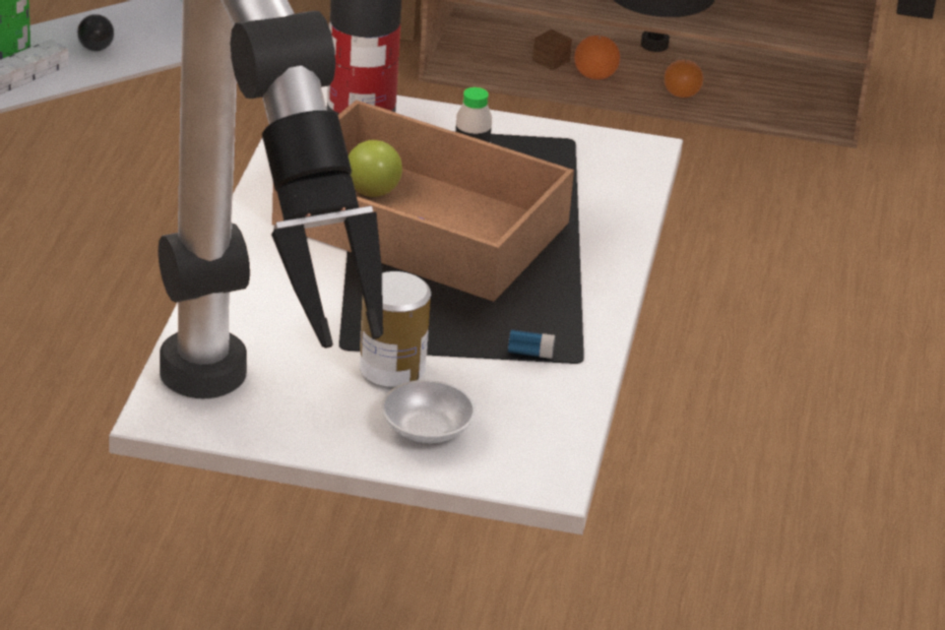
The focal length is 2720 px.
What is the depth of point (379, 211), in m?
3.174
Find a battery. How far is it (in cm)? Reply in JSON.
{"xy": [531, 344], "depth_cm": 306.0}
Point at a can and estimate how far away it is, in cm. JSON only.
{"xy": [400, 333], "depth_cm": 296.4}
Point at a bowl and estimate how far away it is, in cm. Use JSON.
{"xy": [428, 410], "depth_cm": 297.7}
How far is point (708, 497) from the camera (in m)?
3.857
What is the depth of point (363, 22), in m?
3.325
